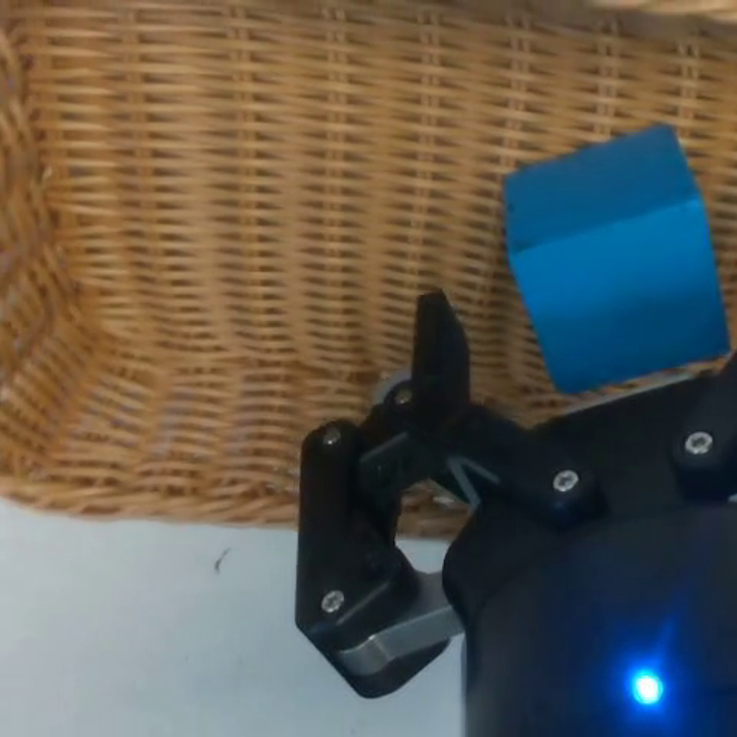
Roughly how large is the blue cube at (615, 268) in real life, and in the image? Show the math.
True size ≈ 6.7 cm
Opposite edges: (585, 149), (643, 373)
Apparent size = √((643 - 585)² + (373 - 149)²) = 231 px
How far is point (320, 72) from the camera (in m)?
0.26
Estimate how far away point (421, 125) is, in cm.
27.1
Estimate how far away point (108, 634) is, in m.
0.43
